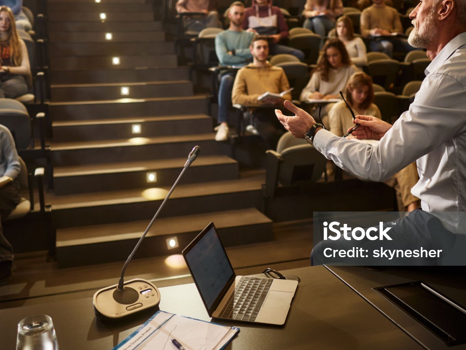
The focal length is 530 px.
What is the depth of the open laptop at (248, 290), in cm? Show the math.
Edge pixels: (182, 251), (286, 317)
True size across the view ~ 28.1 cm
Size in the image = sqrt((286 - 182)**2 + (317 - 251)**2) = 123 px
Depth = focal length * true size / size in the image = 530 * 28.1 / 123 = 121.1 cm
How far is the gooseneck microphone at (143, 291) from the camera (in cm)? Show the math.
Edge pixels: (199, 150), (94, 308)
True size across the view ~ 42.6 cm
Size in the image = sqrt((199 - 94)**2 + (308 - 150)**2) = 190 px
Depth = focal length * true size / size in the image = 530 * 42.6 / 190 = 118.8 cm
